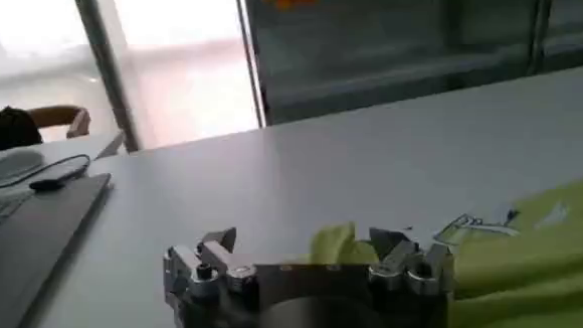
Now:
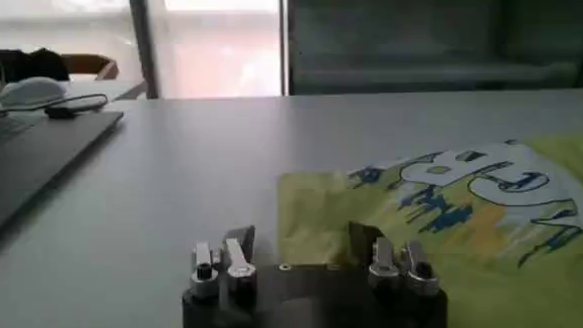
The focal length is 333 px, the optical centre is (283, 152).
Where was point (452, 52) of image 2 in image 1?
[413, 51]
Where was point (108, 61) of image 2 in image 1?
[77, 111]
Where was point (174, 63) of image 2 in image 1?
[145, 101]
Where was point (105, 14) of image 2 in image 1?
[66, 61]
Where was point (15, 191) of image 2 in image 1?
[22, 285]
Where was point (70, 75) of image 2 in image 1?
[41, 131]
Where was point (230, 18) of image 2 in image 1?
[195, 49]
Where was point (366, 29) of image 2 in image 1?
[328, 41]
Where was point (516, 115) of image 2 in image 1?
[482, 115]
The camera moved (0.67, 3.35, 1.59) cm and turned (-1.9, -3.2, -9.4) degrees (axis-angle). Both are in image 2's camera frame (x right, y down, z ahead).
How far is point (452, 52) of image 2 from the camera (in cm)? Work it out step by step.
Same point in image 1: (413, 51)
Lens distortion: small
With the camera's turn undone = (413, 51) rotated by (1.9, 3.2, 9.4) degrees = (453, 61)
Parallax in y = 61 − 52 = 9 px, too small to triangulate
Depth ≈ 145.9 cm
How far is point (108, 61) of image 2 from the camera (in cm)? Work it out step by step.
Same point in image 1: (77, 111)
Lens distortion: small
With the camera's turn undone = (77, 111) rotated by (1.9, 3.2, 9.4) degrees = (111, 70)
Parallax in y = 70 − 61 = 9 px, too small to triangulate
Depth ≈ 146.9 cm
